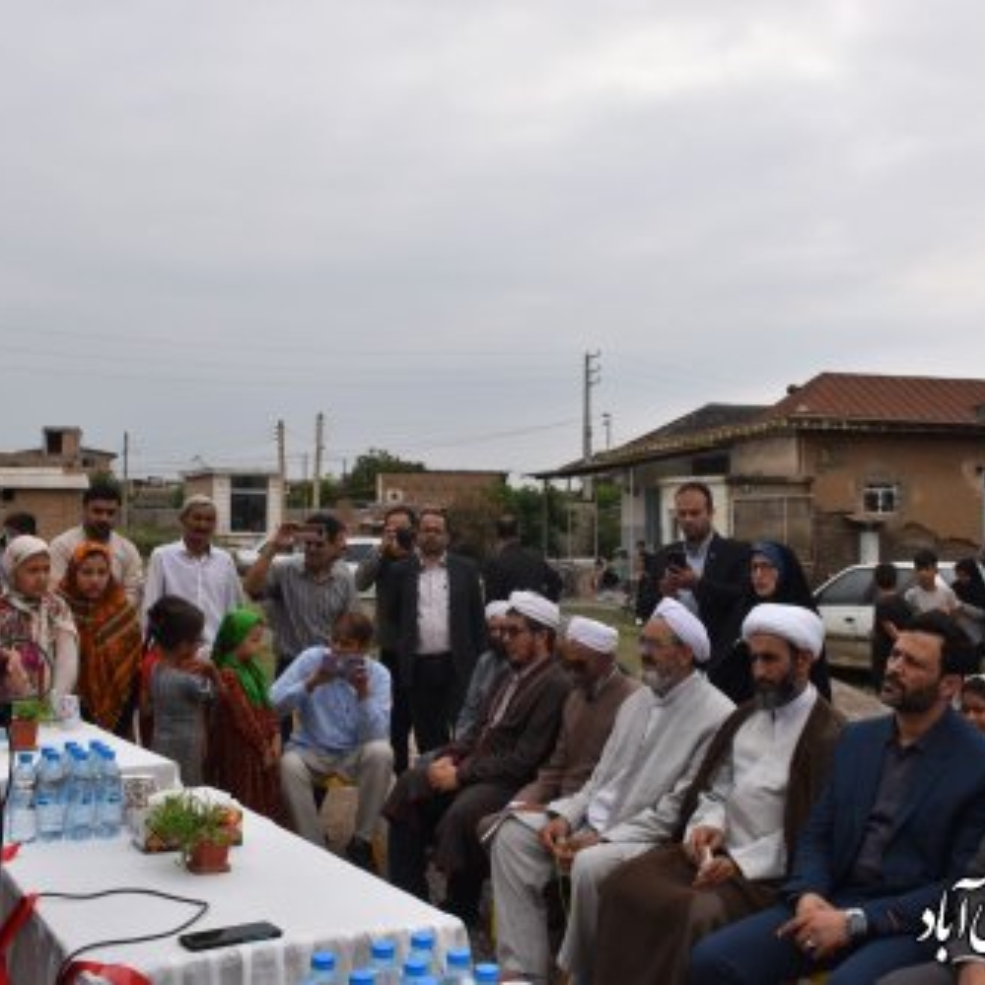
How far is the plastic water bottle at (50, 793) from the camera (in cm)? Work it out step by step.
Edge pixels: (52, 746), (48, 840)
Real size ~ 29.0 cm
Size in the image = sqrt((52 - 48)**2 + (840 - 746)**2) = 94 px
Focal length ~ 1290 px
Distance = focal length * real size / size in the image = 1290 * 29.0 / 94 = 398.0 cm
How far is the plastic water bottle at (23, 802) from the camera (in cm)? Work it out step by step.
Edge pixels: (23, 750), (19, 844)
Real size ~ 29.2 cm
Size in the image = sqrt((23 - 19)**2 + (844 - 750)**2) = 94 px
Distance = focal length * real size / size in the image = 1290 * 29.2 / 94 = 400.7 cm
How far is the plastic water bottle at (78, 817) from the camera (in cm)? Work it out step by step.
Edge pixels: (82, 790), (78, 839)
Real size ~ 15.3 cm
Size in the image = sqrt((82 - 78)**2 + (839 - 790)**2) = 49 px
Distance = focal length * real size / size in the image = 1290 * 15.3 / 49 = 402.8 cm
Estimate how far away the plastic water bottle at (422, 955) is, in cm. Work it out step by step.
Edge pixels: (420, 929), (420, 976)
Real size ~ 10.6 cm
Size in the image = 976 - 929 = 47 px
Distance = focal length * real size / size in the image = 1290 * 10.6 / 47 = 290.9 cm
